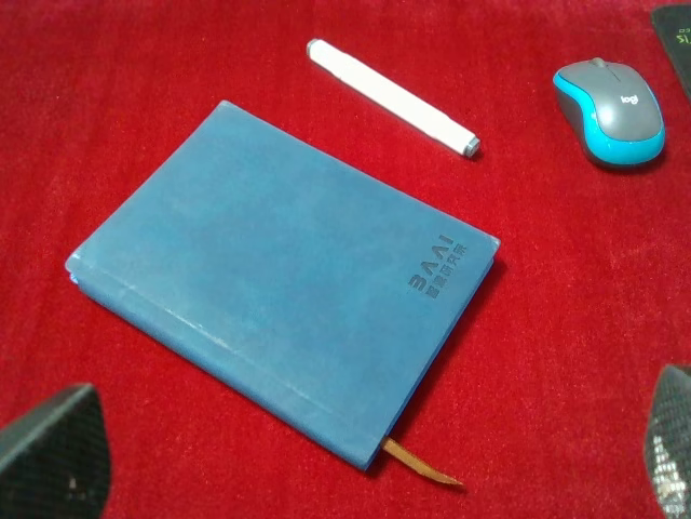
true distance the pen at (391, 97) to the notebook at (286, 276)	16.5cm
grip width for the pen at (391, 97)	1.9cm
